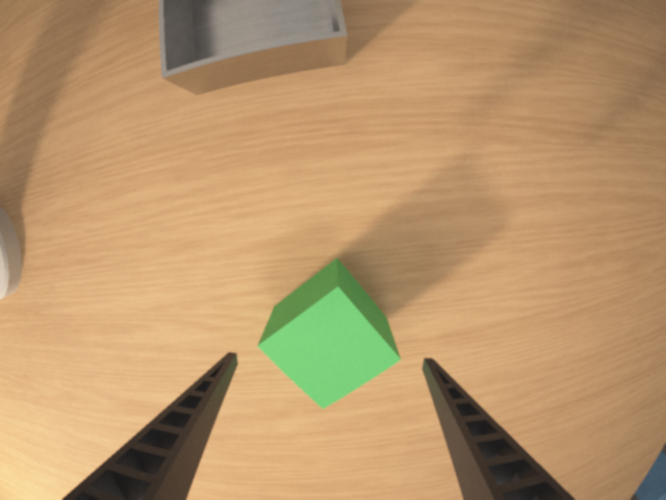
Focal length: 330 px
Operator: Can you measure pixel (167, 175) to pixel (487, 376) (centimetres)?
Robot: 26.9 cm
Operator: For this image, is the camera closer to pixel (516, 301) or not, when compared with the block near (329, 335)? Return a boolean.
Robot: False
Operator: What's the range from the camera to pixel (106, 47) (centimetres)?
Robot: 16.8 cm
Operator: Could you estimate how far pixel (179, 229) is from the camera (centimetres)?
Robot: 19.9 cm
